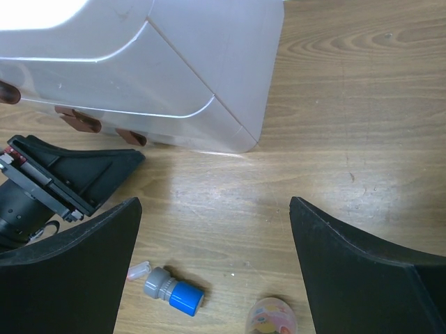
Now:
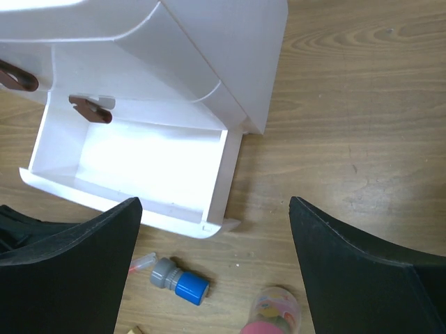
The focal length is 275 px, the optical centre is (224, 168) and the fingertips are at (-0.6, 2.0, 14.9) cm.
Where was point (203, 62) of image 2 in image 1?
[196, 78]
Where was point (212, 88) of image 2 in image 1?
[205, 103]
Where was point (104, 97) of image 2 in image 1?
[91, 109]
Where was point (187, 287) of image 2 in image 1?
[181, 297]
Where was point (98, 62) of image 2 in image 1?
[82, 79]
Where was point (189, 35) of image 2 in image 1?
[180, 52]
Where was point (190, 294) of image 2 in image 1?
[184, 304]
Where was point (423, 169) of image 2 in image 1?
[421, 178]
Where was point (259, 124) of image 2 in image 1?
[254, 132]
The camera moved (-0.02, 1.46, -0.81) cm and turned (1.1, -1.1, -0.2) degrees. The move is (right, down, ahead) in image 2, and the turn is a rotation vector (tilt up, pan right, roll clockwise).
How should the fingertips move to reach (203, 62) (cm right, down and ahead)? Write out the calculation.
Match in image 1: (196, 78)
Lens distortion: small
Without the rotation = (196, 78) rotated by (-1.1, 1.1, 0.2) degrees = (202, 84)
Shift in y = 84 - 62 = 22 px
Pixels from centre = 84 - 168 = -84 px
Depth = (focal length * move down - pixels from centre * move ahead) / shift = (275 * 1.46 - (-84) * (-0.81)) / 22 = (401.5 - 68.04) / 22 = 333.46 / 22 = 15.2 cm
Right of the camera = (x - centre x) * depth / focal length = (203 - 224) * 15.2 / 275 = -1.2 cm
Down from the camera = (y - centre y) * depth / focal length = (62 - 168) * 15.2 / 275 = -5.9 cm
From the fingertips = (right, down, depth) - fingertips = (-1.2, -5.9, 15.2) - (-0.6, 2.0, 14.9) = (-0.6, -7.9, 0.3) cm
Between the fingers? no
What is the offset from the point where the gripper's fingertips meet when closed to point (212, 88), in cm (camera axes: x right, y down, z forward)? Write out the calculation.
Match in image 1: (205, 103)
Lens distortion: small
Without the rotation = (205, 103) rotated by (-1.1, 1.1, 0.2) degrees = (211, 109)
Shift in y = 109 - 88 = 21 px
Pixels from centre = 109 - 168 = -59 px
Depth = (focal length * move down - pixels from centre * move ahead) / shift = (275 * 1.46 - (-59) * (-0.81)) / 21 = (401.5 - 47.79) / 21 = 353.71 / 21 = 16.8 cm
Right of the camera = (x - centre x) * depth / focal length = (212 - 224) * 16.8 / 275 = -0.7 cm
Down from the camera = (y - centre y) * depth / focal length = (88 - 168) * 16.8 / 275 = -4.9 cm
From the fingertips = (right, down, depth) - fingertips = (-0.7, -4.9, 16.8) - (-0.6, 2.0, 14.9) = (-0.1, -6.9, 1.9) cm
Between the fingers? no
